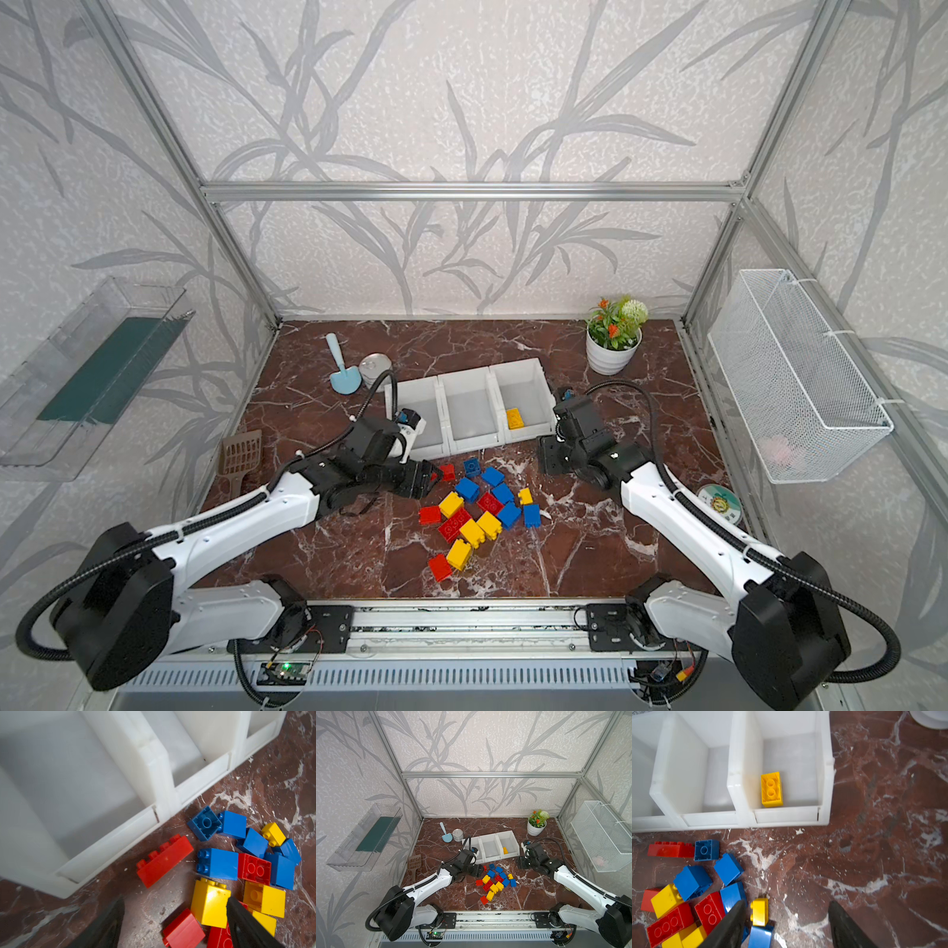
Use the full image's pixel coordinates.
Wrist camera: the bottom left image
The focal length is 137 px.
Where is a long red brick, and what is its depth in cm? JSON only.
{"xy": [164, 860], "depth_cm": 14.6}
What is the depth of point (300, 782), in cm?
28.1
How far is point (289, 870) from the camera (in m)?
0.195
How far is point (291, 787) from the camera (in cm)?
27.0
